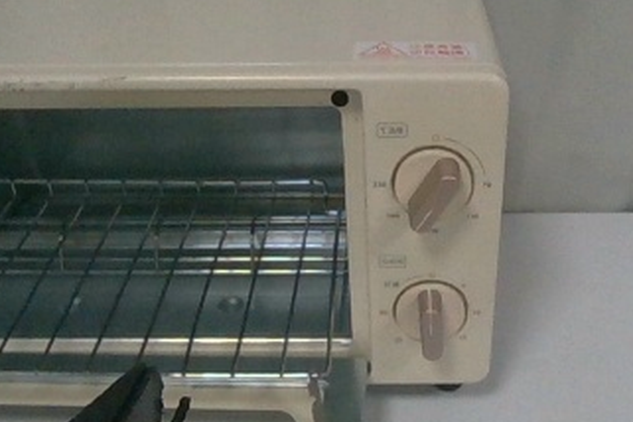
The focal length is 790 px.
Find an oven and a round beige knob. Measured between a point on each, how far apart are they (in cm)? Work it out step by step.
Oven: at (44, 174), depth ≈ 53.7 cm
Round beige knob: at (430, 178), depth ≈ 34.9 cm
Gap in the image plane ≈ 25.4 cm
Depth gap = 53.7 - 34.9 = 18.8 cm
Total distance = √(gap in the image plane² + depth gap²) = √(25.4² + 18.8²) = 31.6 cm
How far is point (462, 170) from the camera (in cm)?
35.0
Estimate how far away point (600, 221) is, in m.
0.61
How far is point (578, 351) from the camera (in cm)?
48.5
